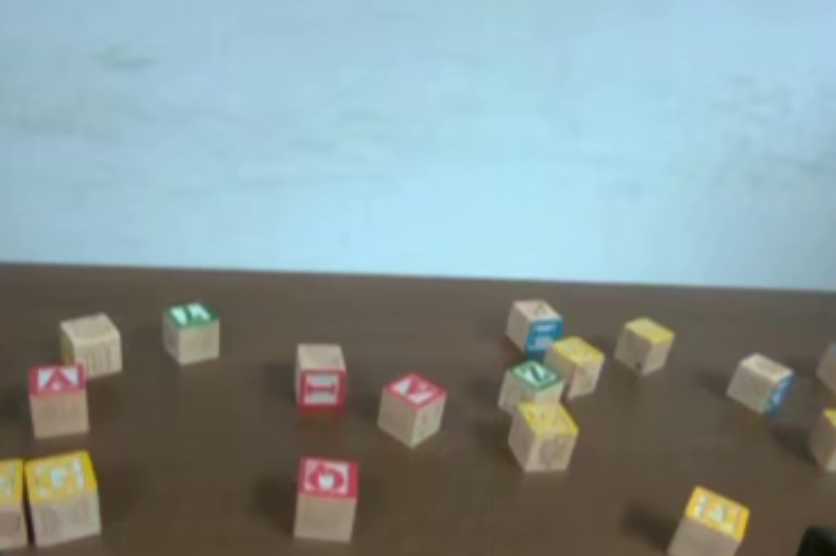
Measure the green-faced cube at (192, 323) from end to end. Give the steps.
Real size: about 4.2 cm
Endpoints: (192, 303), (192, 362)
Apparent size = 362 - 303 = 59 px
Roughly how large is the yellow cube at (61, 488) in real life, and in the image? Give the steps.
Real size: about 4.2 cm
Endpoints: (56, 457), (70, 539)
Apparent size = sqrt((70 - 56)^2 + (539 - 457)^2) = 83 px
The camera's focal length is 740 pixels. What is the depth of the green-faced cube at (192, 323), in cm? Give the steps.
Depth = focal length * real size / apparent size = 740 * 4.2 / 59 = 52.7 cm
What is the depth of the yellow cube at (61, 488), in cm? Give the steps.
Depth = focal length * real size / apparent size = 740 * 4.2 / 83 = 37.4 cm
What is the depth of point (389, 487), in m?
0.438
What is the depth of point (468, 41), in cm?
59.8
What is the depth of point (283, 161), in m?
0.620
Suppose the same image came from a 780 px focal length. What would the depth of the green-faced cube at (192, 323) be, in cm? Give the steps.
Depth = focal length * real size / apparent size = 780 * 4.2 / 59 = 55.5 cm
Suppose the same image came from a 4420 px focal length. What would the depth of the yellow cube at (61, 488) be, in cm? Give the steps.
Depth = focal length * real size / apparent size = 4420 * 4.2 / 83 = 223.7 cm
